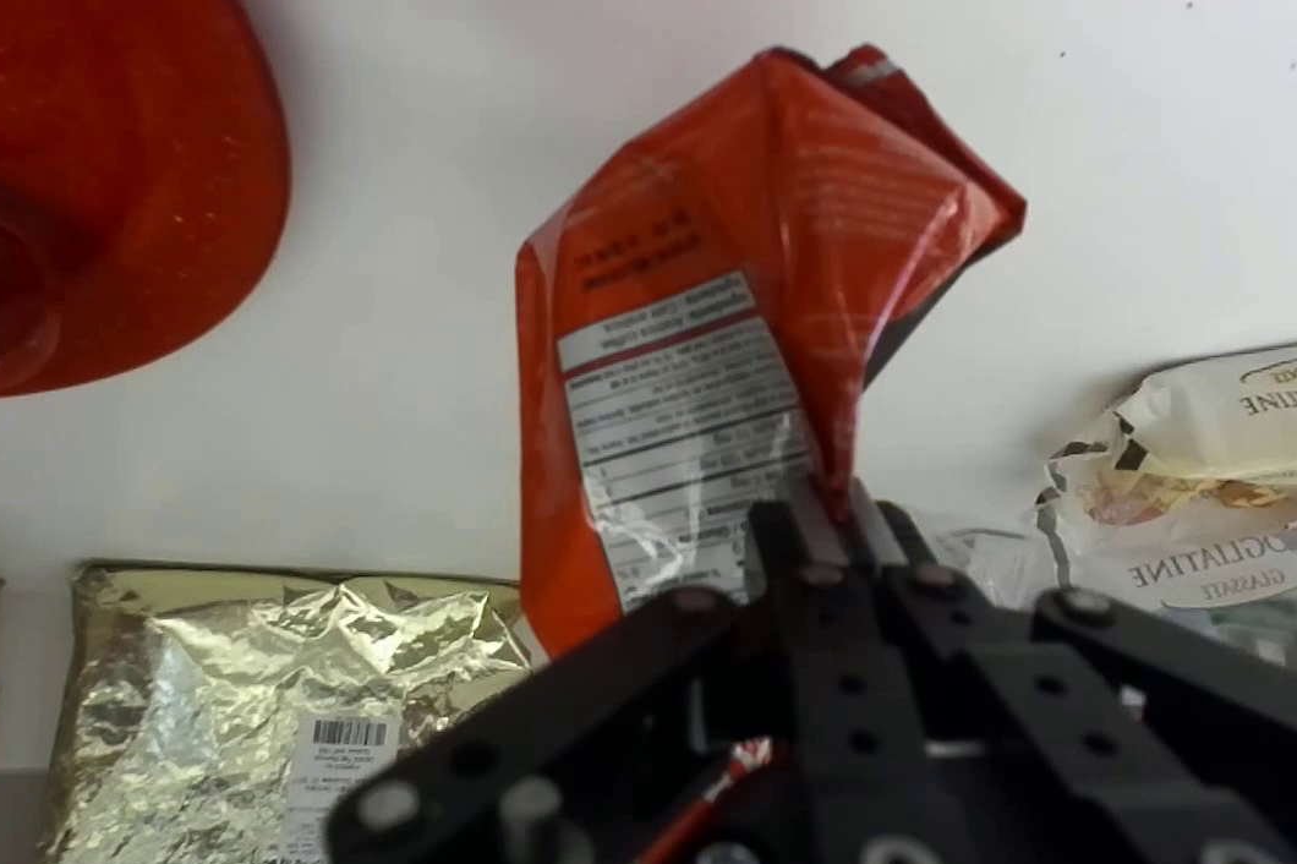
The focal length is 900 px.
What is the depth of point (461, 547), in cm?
52.4
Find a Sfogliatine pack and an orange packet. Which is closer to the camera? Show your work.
Sfogliatine pack: at (1278, 465), depth ≈ 38.7 cm
Orange packet: at (676, 244), depth ≈ 17.2 cm
Compare the depths: 17.2 < 38.7
Answer: orange packet
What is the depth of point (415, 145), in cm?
25.4
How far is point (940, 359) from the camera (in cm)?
39.5
